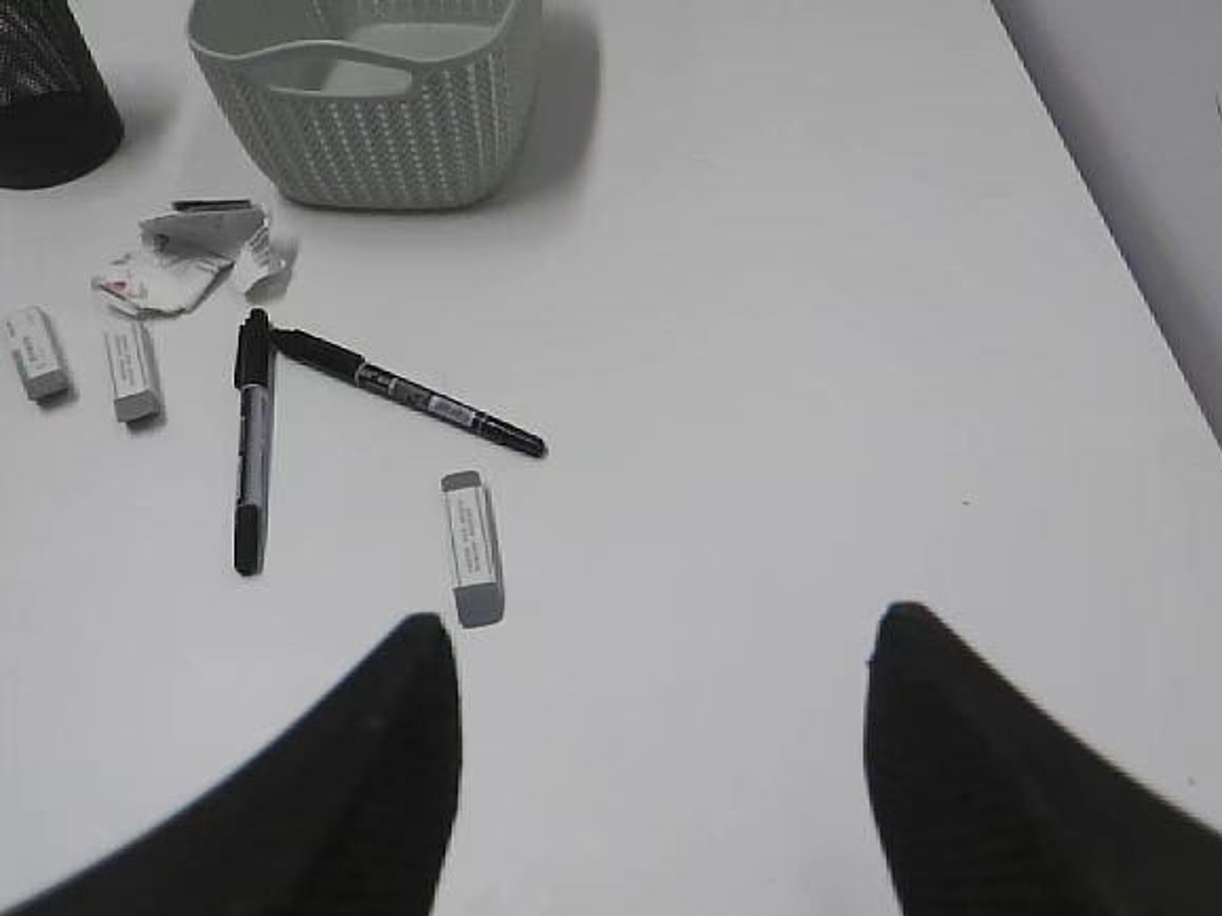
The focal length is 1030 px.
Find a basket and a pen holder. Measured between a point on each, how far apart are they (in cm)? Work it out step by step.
Basket: pixel (364, 104), depth ≈ 46.4 cm
Pen holder: pixel (58, 115), depth ≈ 52.7 cm
Gap across the image ≈ 17.4 cm
Depth gap = 52.7 - 46.4 = 6.3 cm
Distance = √(gap across the image² + depth gap²) = √(17.4² + 6.3²) = 18.5 cm
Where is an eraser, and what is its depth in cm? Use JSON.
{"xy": [30, 336], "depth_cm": 45.9}
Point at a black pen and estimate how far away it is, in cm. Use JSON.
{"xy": [298, 347], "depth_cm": 46.2}
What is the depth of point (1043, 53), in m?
0.62
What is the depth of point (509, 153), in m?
0.52
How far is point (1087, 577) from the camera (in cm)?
39.5
